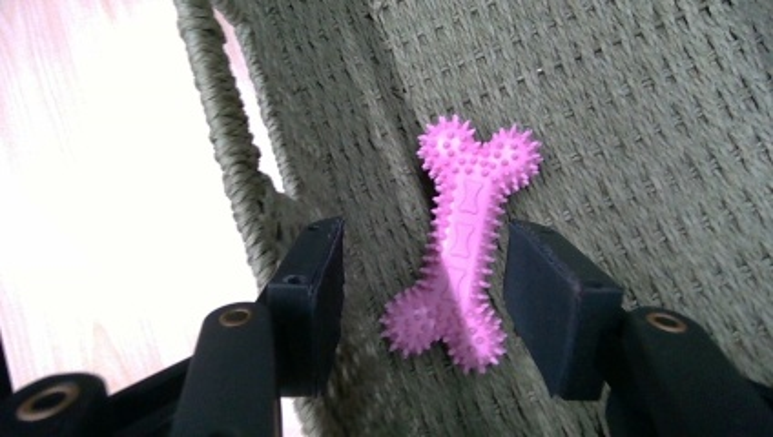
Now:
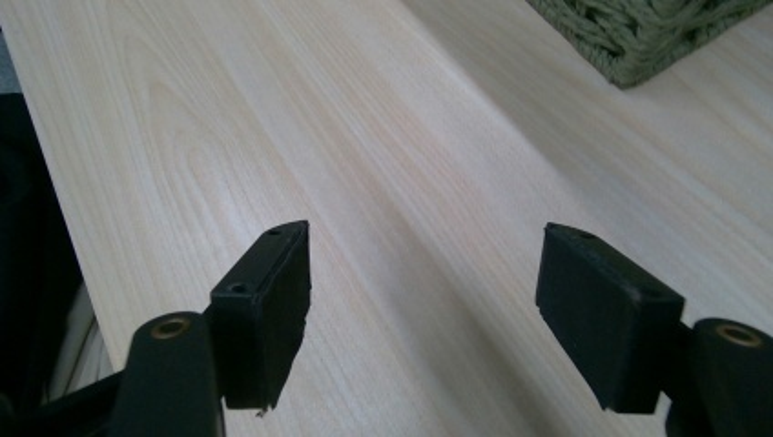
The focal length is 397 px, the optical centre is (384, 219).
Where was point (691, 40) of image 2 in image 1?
out of view
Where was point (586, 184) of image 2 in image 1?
out of view
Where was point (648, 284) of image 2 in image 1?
on the gripper
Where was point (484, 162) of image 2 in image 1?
out of view
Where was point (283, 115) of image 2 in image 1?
hidden
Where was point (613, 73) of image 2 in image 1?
out of view
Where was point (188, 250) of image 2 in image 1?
out of view
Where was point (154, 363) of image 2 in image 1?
on the gripper
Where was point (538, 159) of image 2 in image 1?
out of view
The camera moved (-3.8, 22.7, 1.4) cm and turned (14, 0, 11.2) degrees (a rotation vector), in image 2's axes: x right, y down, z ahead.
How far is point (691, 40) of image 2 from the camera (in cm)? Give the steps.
Same point in image 1: out of view, so can't triangulate
Estimated depth: about 14.2 cm
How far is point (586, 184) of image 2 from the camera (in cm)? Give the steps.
Same point in image 1: out of view, so can't triangulate
Estimated depth: about 14.6 cm
